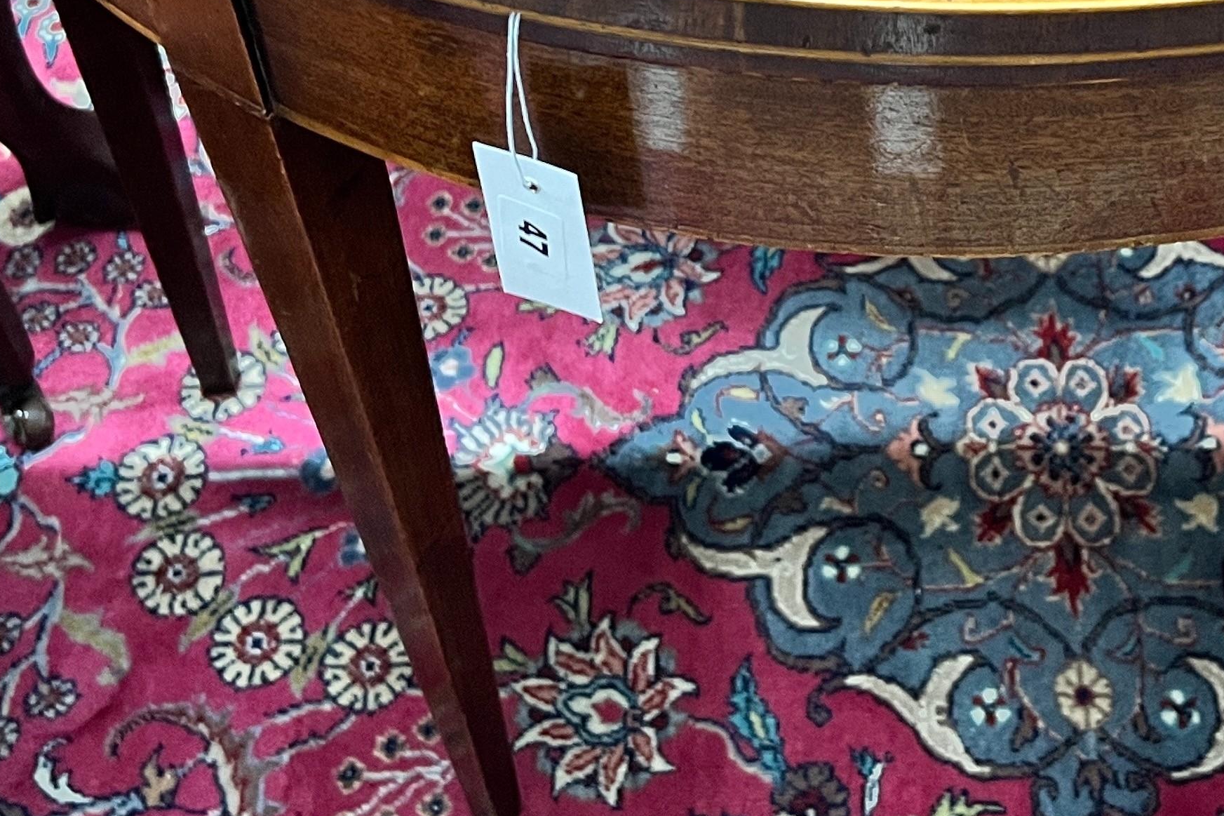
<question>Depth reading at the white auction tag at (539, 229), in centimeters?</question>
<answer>About 97.5cm.</answer>
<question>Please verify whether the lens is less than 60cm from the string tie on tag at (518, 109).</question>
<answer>no</answer>
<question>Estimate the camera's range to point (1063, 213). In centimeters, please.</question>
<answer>95.7cm.</answer>
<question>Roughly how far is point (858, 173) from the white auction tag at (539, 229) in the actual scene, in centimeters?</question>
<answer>That's roughly 10.9cm.</answer>
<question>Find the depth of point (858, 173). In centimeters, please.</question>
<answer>The depth is 94.5cm.</answer>
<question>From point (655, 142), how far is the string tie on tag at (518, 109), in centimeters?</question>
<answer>Roughly 4.3cm in a straight line.</answer>
